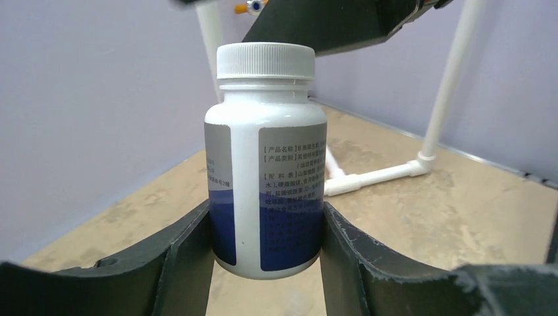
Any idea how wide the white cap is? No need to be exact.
12 mm
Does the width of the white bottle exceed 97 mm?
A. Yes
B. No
B
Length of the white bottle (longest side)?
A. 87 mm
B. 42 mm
A
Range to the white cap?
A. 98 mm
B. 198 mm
A
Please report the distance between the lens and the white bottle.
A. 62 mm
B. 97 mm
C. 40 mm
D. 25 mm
B
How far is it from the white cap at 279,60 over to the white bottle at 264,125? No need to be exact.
23 mm
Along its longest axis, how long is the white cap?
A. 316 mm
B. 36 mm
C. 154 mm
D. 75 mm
B
